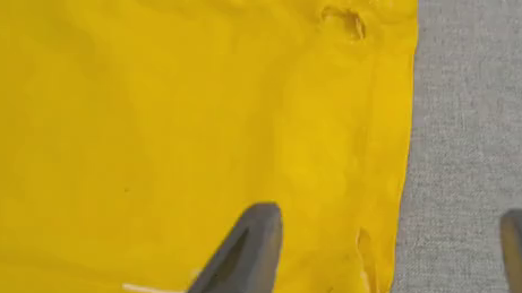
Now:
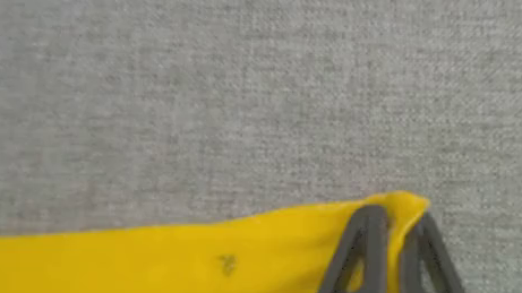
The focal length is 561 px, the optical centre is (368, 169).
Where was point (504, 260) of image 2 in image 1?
[431, 98]
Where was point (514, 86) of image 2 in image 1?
[434, 40]
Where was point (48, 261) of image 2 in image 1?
[227, 87]
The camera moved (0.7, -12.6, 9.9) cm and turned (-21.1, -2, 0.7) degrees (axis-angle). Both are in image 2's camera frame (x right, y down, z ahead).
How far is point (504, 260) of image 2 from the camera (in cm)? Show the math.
In image 1: (431, 98)
Lens distortion: small
Corrected for the turn = (431, 98) rotated by (21.1, 2, -0.7) degrees = (458, -135)
Parallax in y = -135 − 260 = -395 px
Pixels from centre = -135 − 169 = -304 px
Depth = (focal length × move down − pixels from centre × move ahead) ÷ parallax = (561 × (-12.6) − (-304) × 9.9) ÷ (-395) = (-7068.6 − (-3009.6)) ÷ (-395) = -4059 ÷ (-395) = 10.3 cm
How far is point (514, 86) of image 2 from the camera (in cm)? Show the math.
In image 1: (434, 40)
Lens distortion: small
Corrected for the turn = (434, 40) rotated by (21.1, 2, -0.7) degrees = (464, -213)
Parallax in y = -213 − 86 = -299 px
Pixels from centre = -213 − 169 = -382 px
Depth = (focal length × move down − pixels from centre × move ahead) ÷ parallax = (561 × (-12.6) − (-382) × 9.9) ÷ (-299) = (-7068.6 − (-3781.8)) ÷ (-299) = -3286.8 ÷ (-299) = 11.0 cm
